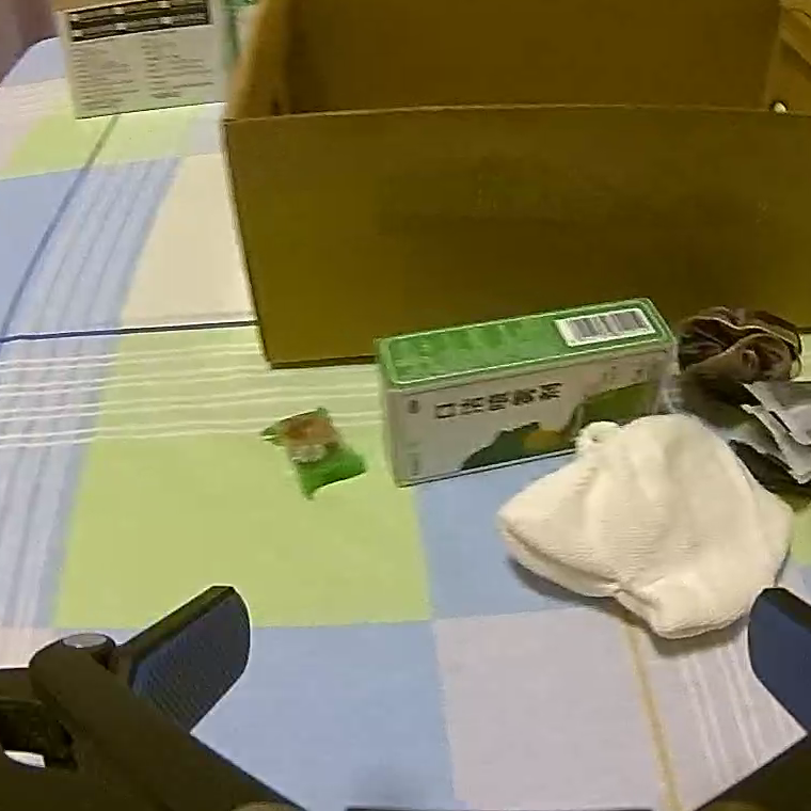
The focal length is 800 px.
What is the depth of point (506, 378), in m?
0.299
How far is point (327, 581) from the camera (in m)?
0.290
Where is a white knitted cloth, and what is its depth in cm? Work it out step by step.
Location: (655, 517)
Edge pixels: (576, 457), (736, 619)
Span in pixels = √((736 − 576)² + (619 − 457)²) = 228 px
Real span ≈ 8.2 cm
Distance from the camera = focal length × real span / span in pixels = 800 × 8.2 / 228 = 28.8 cm
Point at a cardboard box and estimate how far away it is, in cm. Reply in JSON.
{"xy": [454, 141], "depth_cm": 29.1}
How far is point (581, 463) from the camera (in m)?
0.276
